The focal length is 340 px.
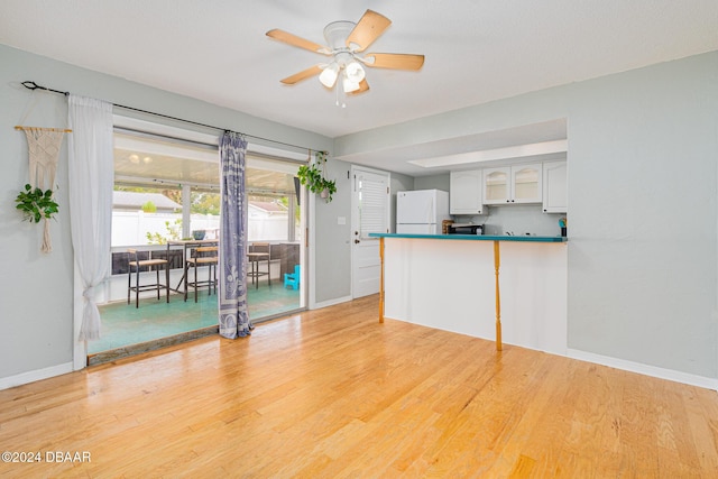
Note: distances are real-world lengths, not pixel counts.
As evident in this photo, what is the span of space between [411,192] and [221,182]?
339 cm

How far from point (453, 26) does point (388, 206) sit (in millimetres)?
4014

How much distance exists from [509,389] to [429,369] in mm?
621

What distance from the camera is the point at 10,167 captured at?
2.52 metres

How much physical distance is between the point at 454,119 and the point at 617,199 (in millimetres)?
1794

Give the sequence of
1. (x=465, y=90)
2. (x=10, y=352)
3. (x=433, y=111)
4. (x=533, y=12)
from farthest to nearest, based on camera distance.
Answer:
1. (x=433, y=111)
2. (x=465, y=90)
3. (x=10, y=352)
4. (x=533, y=12)

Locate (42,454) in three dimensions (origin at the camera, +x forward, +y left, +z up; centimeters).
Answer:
(178, 166, -113)

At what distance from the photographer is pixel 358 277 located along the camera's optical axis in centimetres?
559

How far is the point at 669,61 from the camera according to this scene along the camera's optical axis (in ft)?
8.75

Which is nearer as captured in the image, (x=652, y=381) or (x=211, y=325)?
(x=652, y=381)

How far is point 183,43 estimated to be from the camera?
8.10 feet

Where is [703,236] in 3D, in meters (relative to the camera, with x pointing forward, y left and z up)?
(2.55, -2.60, 0.03)

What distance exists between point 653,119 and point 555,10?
4.65ft

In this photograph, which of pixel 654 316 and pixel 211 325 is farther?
pixel 211 325

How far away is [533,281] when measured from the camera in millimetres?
3326

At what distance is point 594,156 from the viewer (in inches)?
118

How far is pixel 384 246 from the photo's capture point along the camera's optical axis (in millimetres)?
4402

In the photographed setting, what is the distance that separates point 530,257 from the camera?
3342mm

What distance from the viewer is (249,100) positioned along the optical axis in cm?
357

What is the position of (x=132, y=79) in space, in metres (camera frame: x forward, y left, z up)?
(3.04, 2.03, 1.44)

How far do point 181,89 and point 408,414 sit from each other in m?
3.46

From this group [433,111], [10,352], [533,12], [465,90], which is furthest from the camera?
[433,111]
